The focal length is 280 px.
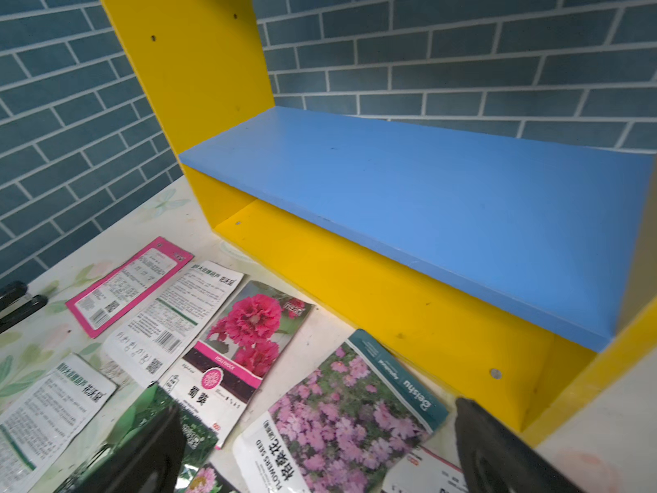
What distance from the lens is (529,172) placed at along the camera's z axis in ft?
0.87

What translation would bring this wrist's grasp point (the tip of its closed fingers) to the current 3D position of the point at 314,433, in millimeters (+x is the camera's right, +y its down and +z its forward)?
(-8, 108, 158)

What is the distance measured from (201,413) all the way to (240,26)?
49.7 cm

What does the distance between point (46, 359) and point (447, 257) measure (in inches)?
20.12

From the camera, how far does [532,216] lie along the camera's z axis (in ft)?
0.74

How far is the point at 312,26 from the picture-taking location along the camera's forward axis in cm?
52.8

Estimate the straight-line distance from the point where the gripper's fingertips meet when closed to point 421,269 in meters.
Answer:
0.14

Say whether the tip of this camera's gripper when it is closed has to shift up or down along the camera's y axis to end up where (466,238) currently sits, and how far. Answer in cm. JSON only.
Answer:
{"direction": "up", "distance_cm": 5.9}

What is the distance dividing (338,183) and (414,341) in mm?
179

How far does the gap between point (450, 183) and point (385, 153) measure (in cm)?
8.9

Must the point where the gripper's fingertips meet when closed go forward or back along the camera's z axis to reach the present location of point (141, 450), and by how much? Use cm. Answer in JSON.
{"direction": "back", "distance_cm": 2.5}

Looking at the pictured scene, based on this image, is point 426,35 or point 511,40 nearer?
point 511,40

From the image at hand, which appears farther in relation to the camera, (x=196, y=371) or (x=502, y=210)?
(x=196, y=371)

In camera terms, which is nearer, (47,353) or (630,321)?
(630,321)

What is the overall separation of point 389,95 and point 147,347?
1.824 feet

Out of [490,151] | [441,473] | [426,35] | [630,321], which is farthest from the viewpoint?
[426,35]

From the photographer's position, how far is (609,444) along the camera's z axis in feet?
0.75

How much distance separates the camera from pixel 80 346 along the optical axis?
0.36m

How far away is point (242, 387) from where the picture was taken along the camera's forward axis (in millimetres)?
292

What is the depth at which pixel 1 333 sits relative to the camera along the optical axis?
39.1cm

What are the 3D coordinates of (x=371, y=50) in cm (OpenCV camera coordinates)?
(7.4, -32.4, 50.8)

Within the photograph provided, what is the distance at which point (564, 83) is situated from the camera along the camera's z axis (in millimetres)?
418

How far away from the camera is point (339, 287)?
1.228 feet

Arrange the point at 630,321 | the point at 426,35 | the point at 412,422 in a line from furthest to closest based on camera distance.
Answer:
the point at 426,35 → the point at 412,422 → the point at 630,321

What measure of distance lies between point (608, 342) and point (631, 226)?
0.334ft

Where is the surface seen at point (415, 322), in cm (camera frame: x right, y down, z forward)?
(9.9, 8.2, 32.1)

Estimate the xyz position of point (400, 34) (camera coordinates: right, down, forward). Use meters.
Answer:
(0.118, -0.326, 0.476)
